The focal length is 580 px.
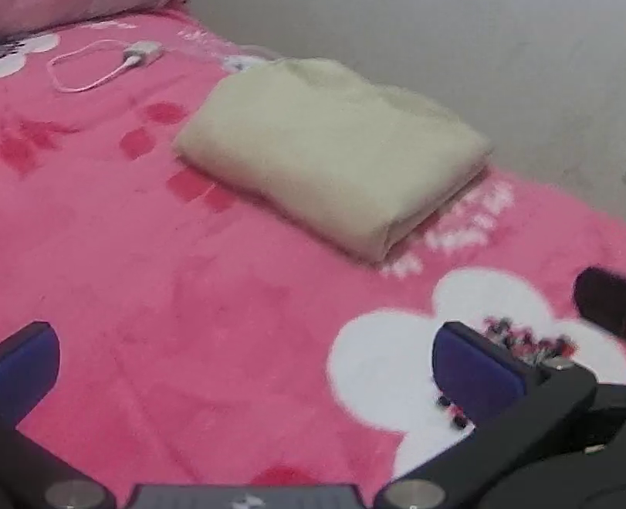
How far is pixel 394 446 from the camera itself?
1.060 feet

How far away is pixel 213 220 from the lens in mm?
487

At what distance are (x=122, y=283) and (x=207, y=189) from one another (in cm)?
14.5

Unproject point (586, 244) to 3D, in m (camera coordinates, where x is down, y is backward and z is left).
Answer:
(-0.004, -0.509, -0.261)

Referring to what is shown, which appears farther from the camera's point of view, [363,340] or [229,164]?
[229,164]

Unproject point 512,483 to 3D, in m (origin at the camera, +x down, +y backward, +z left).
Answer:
(0.029, -0.067, -0.026)

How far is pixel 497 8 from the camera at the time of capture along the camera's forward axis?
127.3 centimetres

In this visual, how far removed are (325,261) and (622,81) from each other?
104.5 centimetres

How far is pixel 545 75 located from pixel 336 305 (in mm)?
1103

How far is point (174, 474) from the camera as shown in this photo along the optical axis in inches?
11.45

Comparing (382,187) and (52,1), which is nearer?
(382,187)

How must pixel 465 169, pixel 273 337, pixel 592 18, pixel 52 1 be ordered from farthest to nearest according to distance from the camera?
1. pixel 592 18
2. pixel 52 1
3. pixel 465 169
4. pixel 273 337

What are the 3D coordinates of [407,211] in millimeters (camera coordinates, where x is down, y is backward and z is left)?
(-33, -456, -76)

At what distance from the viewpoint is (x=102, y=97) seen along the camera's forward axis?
629mm

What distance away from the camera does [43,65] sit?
2.299 feet

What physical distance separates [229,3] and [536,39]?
3.756 feet

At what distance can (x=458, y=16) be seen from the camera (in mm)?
1356

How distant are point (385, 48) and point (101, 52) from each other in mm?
993

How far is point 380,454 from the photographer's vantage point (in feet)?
1.05

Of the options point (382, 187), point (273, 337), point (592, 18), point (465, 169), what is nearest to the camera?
point (273, 337)

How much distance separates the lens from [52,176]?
506 mm

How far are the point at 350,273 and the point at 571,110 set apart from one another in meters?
1.06

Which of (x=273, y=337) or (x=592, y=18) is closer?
(x=273, y=337)
